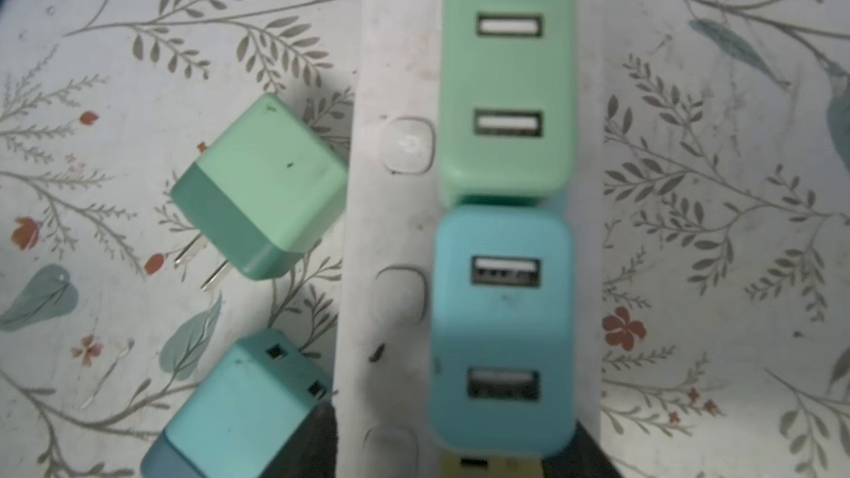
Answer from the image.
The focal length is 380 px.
A horizontal line sweeps down the photo from the top edge. Which of the white strip or the teal plug at x=503, y=328 does it touch first?
Answer:
the white strip
Dragging both straight at the camera, does the teal plug at x=503, y=328 reach it after the white strip?
Answer:
no
Assuming identical actual sizes, which would cover fewer pixels: the green plug at x=506, y=85 or the white strip?
Answer:
the white strip
